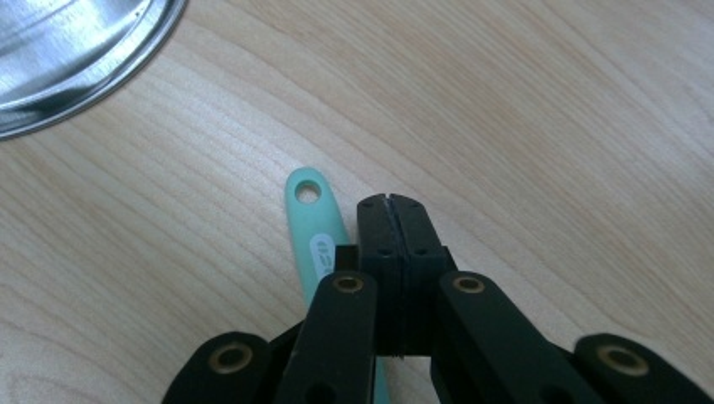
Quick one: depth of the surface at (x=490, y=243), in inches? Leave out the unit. 4.9
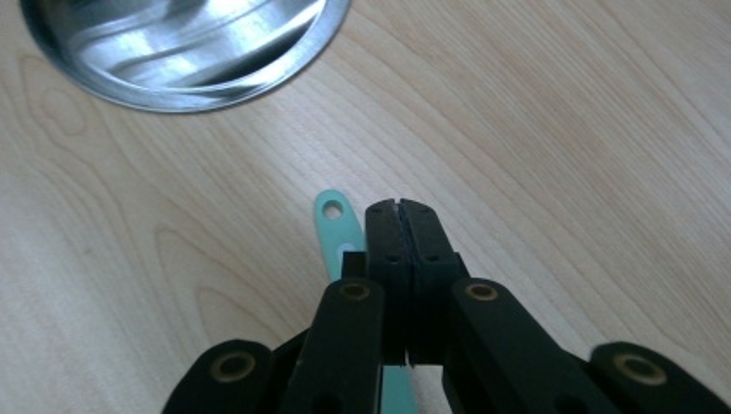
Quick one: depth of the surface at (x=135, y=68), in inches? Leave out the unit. 6.2
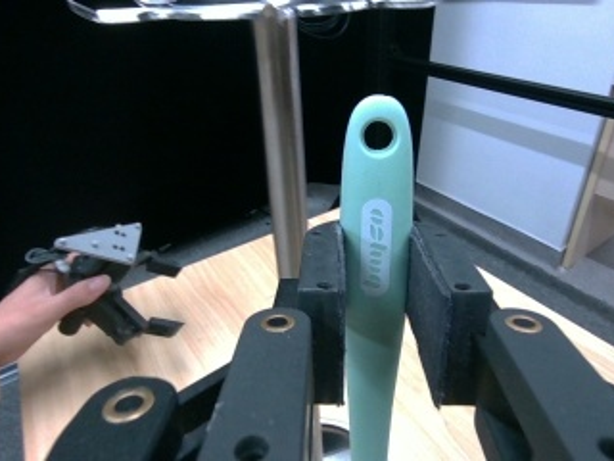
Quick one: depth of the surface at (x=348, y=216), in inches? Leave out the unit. 3.9
